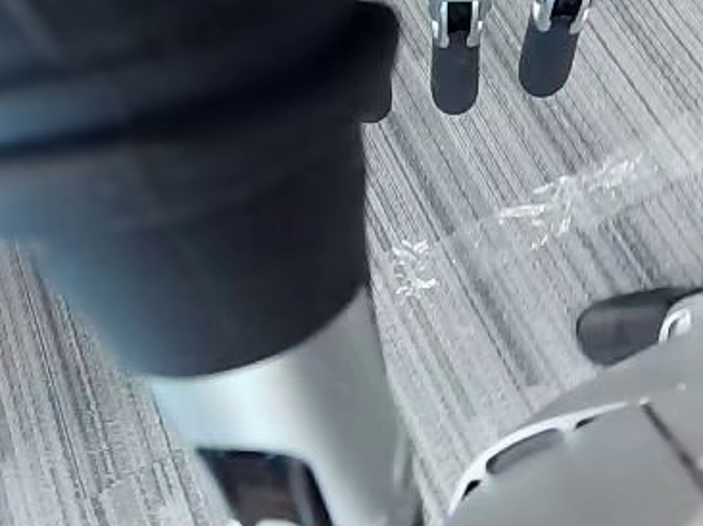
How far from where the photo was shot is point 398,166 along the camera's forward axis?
0.65 m

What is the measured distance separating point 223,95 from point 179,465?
71.9 cm

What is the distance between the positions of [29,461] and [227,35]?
886mm

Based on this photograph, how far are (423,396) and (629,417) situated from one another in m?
0.49

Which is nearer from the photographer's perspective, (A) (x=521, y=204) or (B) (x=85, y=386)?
(A) (x=521, y=204)

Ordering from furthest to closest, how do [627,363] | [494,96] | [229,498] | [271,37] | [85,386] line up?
[85,386], [494,96], [627,363], [229,498], [271,37]

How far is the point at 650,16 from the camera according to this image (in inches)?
21.93

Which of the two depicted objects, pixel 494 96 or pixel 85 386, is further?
pixel 85 386

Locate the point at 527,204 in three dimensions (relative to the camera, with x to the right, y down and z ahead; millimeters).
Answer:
(180, -60, 582)

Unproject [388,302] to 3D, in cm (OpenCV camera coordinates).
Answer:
(4.1, 4.2, 62.9)

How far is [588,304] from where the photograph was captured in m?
0.55

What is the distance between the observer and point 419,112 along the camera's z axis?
64.5 cm

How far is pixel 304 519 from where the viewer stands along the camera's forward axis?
0.07m

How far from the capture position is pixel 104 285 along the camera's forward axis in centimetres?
5.3

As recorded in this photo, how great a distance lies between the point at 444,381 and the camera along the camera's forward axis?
0.59 m

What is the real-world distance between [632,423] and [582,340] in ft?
1.48

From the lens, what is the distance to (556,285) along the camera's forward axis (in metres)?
0.56

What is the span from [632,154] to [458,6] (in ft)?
1.49

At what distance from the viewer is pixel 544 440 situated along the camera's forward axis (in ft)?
0.40

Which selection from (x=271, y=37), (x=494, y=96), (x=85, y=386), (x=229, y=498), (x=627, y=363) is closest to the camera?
(x=271, y=37)

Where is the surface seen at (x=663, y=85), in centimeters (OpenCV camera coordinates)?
(30.8, -17.5, 54.4)

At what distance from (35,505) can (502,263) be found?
2.133ft

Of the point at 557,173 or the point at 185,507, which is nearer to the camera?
the point at 557,173
